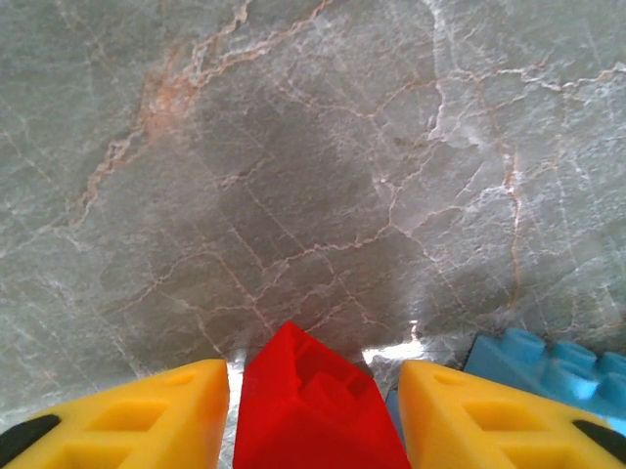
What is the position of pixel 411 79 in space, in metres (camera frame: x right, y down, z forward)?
(0.024, -0.036, 0.089)

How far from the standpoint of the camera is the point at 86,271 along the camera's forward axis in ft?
0.301

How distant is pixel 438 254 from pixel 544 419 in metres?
0.045

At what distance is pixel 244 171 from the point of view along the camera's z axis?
0.090m

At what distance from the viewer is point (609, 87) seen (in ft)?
0.308

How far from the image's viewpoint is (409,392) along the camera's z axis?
86mm

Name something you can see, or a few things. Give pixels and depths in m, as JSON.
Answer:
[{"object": "red lego", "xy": [305, 415], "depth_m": 0.072}]

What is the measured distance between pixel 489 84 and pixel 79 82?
9.3cm

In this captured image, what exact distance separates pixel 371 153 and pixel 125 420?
0.249 feet

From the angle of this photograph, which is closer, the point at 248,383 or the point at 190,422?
the point at 190,422

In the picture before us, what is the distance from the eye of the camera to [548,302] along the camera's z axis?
10.7cm

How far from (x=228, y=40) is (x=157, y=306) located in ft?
0.212

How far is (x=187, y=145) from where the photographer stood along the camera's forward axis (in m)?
0.087

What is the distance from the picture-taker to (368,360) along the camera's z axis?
0.106 metres

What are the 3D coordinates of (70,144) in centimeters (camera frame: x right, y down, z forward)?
(-5.3, -2.0, 8.5)

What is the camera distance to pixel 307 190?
9.2 centimetres

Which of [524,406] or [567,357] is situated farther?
[567,357]
